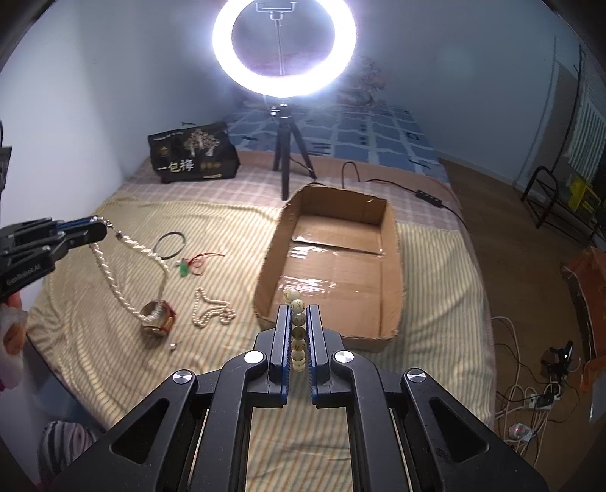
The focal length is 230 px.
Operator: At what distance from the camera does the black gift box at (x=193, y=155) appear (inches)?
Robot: 20.0 in or so.
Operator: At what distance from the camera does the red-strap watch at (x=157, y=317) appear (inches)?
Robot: 11.9 in or so.
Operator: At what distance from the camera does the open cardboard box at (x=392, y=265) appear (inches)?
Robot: 12.6 in or so.
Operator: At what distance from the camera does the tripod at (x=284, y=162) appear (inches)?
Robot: 18.5 in or so.
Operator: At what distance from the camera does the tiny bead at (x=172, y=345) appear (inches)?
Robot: 10.9 in or so.
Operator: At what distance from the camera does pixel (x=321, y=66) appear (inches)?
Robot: 12.5 in or so.
